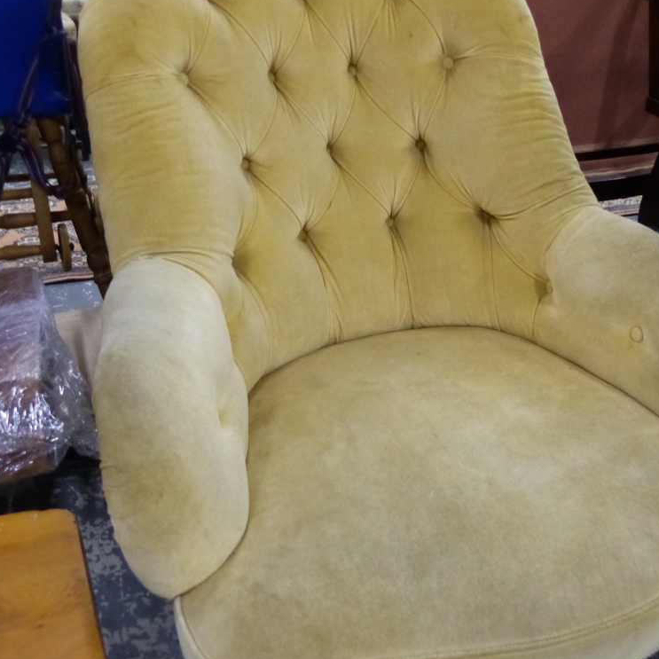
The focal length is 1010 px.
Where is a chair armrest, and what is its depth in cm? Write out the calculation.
Location: (170, 426)
Opposite edges: (156, 257), (184, 591)
Size in pixels = √((184 - 156)² + (591 - 257)²) = 335 px
True size ≈ 28.7 cm
Depth = focal length · true size / size in pixels = 1010 · 28.7 / 335 = 86.5 cm
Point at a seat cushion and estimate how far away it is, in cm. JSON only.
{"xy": [470, 540], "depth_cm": 90.7}
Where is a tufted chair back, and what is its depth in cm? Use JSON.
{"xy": [325, 120], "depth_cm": 121.7}
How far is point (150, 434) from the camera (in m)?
0.838
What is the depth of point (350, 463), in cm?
98.0
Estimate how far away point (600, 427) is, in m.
1.041
